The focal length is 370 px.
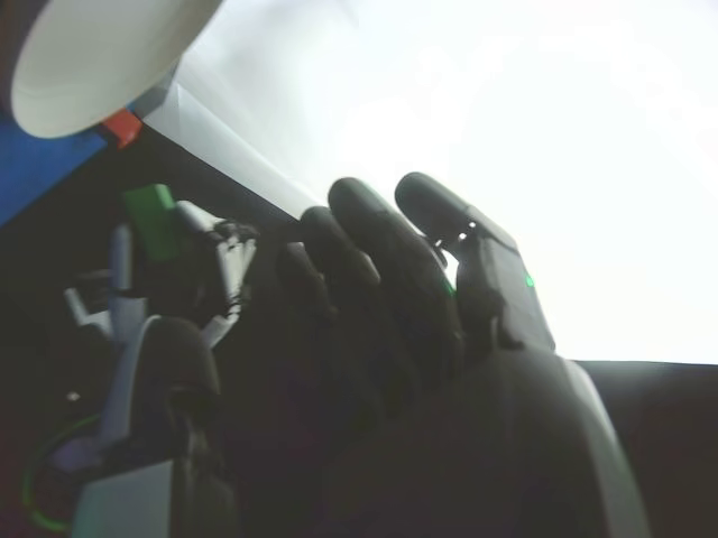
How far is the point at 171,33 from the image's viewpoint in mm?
264

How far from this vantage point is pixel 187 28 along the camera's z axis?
0.266 m

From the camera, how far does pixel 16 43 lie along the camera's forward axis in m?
0.139

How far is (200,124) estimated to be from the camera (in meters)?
0.444
